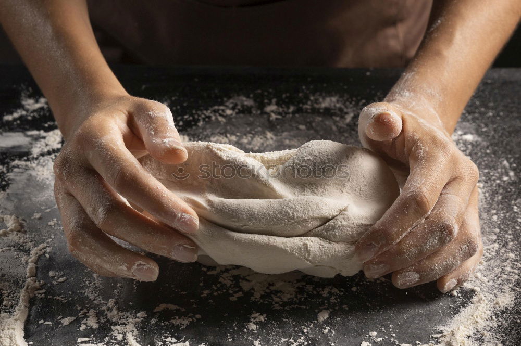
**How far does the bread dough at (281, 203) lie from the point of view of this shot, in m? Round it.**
0.61 m

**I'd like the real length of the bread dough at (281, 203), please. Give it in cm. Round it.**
20 cm

